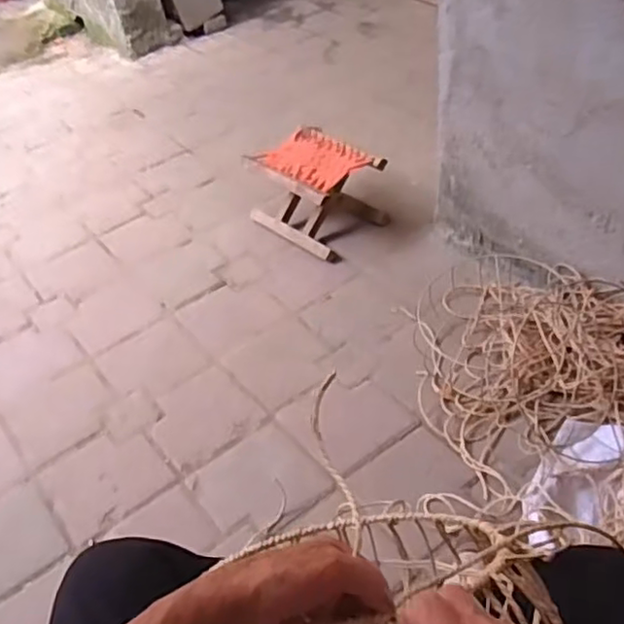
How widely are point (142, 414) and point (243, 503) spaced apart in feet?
1.06

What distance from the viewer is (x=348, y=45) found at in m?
2.66

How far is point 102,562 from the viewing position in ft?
1.76

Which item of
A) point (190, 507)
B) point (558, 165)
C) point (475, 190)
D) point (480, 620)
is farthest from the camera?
point (475, 190)

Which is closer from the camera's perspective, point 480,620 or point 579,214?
point 480,620

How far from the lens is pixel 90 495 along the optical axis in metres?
1.15

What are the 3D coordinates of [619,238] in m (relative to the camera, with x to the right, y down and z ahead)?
(0.577, -0.136, 1.184)

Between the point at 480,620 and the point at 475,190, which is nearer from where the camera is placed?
the point at 480,620

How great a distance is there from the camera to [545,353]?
1248mm

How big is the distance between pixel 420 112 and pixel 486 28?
1.03 metres

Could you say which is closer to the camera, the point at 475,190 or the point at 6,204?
the point at 475,190

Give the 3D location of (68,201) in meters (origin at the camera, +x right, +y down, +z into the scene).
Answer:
(-0.712, -0.319, 1.943)

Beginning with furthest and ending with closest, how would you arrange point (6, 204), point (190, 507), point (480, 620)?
point (6, 204)
point (190, 507)
point (480, 620)

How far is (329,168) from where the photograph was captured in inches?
61.35

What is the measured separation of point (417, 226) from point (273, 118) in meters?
0.77

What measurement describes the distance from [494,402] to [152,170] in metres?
1.31

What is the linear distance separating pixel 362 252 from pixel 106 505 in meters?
0.81

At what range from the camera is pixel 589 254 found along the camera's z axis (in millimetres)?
1262

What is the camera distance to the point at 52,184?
2025 mm

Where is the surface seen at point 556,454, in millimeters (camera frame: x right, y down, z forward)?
(428, 250, 1086)

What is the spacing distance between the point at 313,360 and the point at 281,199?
57.7 cm

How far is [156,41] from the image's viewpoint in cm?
271.1

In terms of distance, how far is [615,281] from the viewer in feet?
4.03
